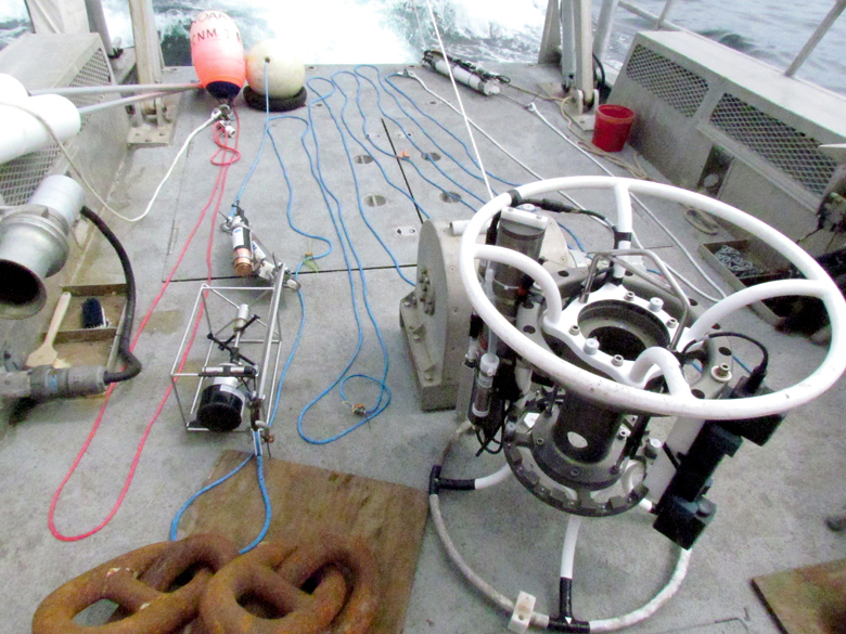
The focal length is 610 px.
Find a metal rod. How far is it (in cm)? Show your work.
Position in the image: (116, 88)
Opposite edges: (31, 92), (201, 86)
Span in pixels = √((201 - 31)² + (92 - 86)²) = 170 px
True span ≈ 66.9 cm
Distance from the camera = focal length · true span / span in pixels = 610 · 66.9 / 170 = 240.1 cm
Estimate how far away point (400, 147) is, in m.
3.224
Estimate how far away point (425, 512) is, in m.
1.662
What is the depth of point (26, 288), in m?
1.628
